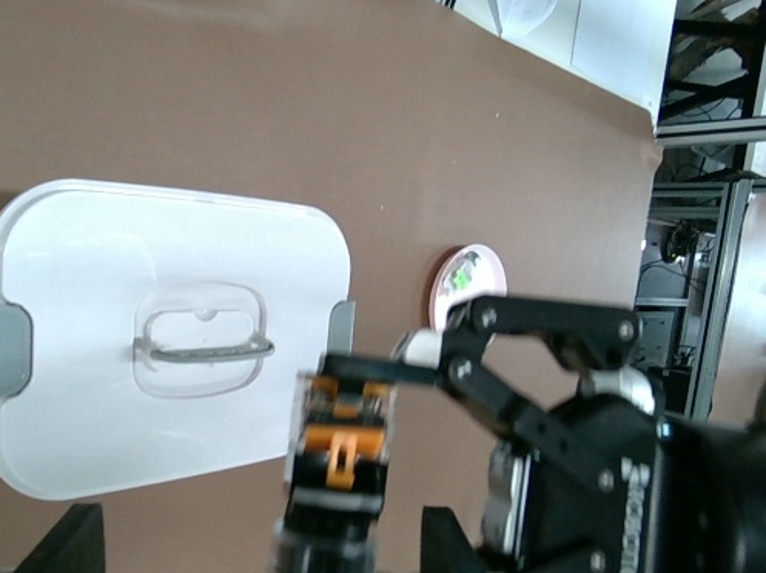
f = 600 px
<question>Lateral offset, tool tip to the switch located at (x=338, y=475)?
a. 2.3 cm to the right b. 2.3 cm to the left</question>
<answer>a</answer>
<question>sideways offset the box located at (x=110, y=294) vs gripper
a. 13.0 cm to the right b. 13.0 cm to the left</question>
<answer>b</answer>
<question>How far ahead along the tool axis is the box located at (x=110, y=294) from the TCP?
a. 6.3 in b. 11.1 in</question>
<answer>b</answer>
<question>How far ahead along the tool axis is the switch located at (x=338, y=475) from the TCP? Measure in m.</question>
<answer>0.027 m</answer>
